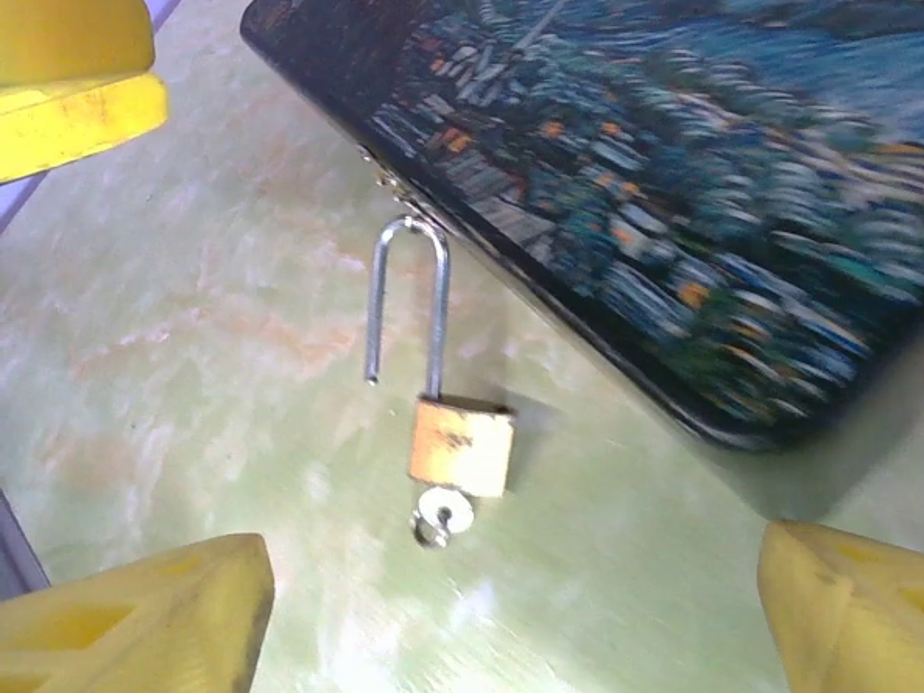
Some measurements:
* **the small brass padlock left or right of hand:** Left.
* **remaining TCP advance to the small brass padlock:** 8 cm.
